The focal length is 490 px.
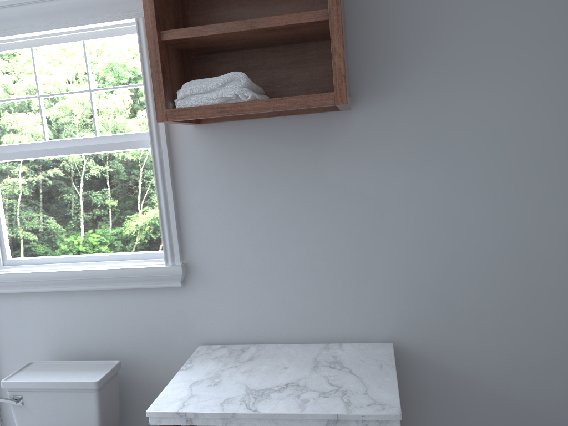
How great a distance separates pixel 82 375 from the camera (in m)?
2.04

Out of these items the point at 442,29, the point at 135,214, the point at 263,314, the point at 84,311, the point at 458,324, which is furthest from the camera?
the point at 135,214

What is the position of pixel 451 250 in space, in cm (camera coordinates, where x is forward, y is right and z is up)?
(192, 66, -15)

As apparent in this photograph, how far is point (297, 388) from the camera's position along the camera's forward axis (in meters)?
1.70

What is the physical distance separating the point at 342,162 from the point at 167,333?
1072 millimetres

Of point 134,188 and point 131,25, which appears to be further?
point 134,188

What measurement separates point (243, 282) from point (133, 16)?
1.17 m

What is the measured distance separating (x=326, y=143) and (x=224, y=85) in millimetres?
491

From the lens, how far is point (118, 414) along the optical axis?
7.07 ft

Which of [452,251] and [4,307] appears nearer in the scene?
[452,251]

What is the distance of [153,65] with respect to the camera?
5.41 ft

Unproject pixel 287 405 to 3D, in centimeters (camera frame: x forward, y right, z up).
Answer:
(159, 1, -62)

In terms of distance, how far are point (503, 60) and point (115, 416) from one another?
213 cm

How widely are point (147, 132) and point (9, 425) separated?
5.24 feet

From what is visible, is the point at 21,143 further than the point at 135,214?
No

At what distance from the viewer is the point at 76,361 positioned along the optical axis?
85.7 inches

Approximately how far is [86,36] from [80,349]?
4.59 ft

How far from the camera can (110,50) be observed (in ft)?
46.2

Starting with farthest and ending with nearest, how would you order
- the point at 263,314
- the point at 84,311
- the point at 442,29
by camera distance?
the point at 84,311 > the point at 263,314 > the point at 442,29

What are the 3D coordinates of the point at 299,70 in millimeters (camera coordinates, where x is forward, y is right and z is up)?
(1904, 61, 551)

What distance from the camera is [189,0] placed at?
1934 millimetres

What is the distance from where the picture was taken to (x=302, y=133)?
6.41 ft

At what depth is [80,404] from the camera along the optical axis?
200 centimetres
